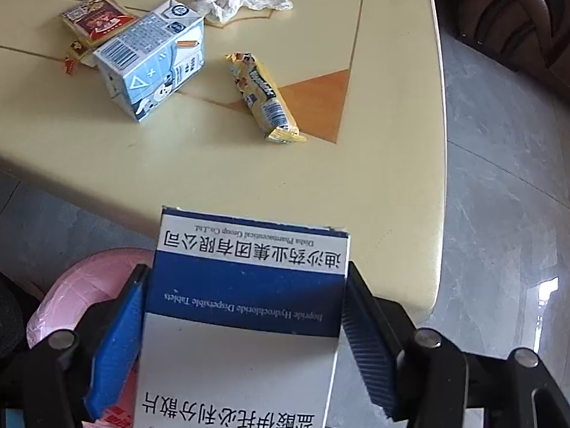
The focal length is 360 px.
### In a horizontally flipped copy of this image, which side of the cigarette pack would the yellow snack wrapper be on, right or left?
left

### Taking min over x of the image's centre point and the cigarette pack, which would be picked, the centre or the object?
the object

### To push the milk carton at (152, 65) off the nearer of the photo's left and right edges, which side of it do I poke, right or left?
right

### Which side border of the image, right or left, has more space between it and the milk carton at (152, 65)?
right

